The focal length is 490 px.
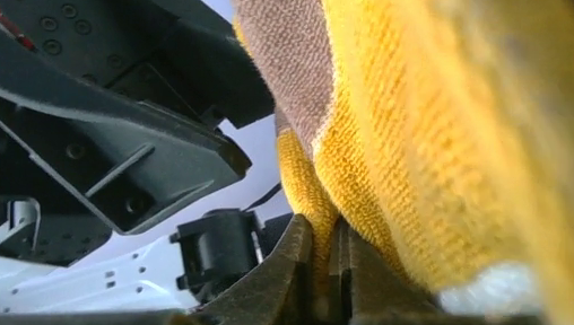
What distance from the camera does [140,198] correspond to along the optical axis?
208 millimetres

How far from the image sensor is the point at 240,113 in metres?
0.221

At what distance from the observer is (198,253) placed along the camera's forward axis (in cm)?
47.7

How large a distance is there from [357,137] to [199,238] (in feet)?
1.299

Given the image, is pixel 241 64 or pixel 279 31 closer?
pixel 279 31

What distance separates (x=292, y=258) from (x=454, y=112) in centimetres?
5.2

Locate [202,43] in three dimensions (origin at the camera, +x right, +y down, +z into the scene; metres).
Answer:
(-0.033, -0.047, 0.201)

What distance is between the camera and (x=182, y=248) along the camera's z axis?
0.483 m

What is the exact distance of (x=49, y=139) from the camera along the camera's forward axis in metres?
0.196

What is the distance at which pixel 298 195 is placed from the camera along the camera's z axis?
0.140 meters

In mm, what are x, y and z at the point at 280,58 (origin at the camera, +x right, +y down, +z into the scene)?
(-1, -26, 125)

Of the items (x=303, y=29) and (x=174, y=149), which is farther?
(x=174, y=149)

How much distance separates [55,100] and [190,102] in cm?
6.4

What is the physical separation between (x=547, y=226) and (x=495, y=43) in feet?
0.075

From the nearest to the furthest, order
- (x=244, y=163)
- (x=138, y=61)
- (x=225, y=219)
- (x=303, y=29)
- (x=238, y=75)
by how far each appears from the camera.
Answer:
(x=303, y=29), (x=244, y=163), (x=238, y=75), (x=138, y=61), (x=225, y=219)

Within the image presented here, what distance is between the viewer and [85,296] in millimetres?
471

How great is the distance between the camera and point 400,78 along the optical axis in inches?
3.18

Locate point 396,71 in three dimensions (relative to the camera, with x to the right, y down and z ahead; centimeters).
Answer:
(1.9, -1.6, 8.2)

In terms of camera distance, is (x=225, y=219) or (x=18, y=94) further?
(x=225, y=219)

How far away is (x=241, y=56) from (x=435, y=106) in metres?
0.131

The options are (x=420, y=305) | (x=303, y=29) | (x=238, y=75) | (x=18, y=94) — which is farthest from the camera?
(x=238, y=75)

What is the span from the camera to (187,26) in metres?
0.199

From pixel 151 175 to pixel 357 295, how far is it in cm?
12.9
